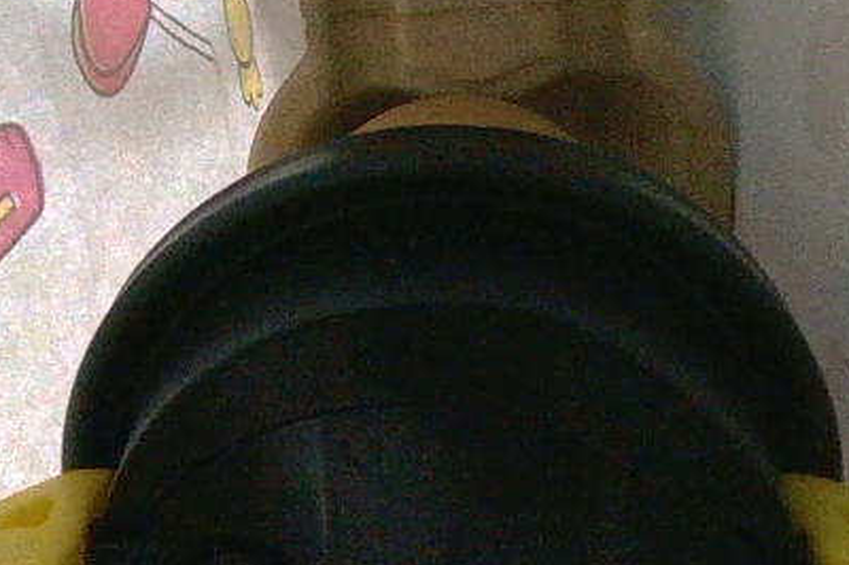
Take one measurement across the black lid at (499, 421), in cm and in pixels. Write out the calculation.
True size ≈ 8.3 cm
Edge pixels: (68, 423), (832, 420)
Size in the image = √((832 − 68)² + (423 − 420)²) = 764 px
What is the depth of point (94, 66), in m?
0.127
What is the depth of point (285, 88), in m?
0.182
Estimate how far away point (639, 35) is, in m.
0.171
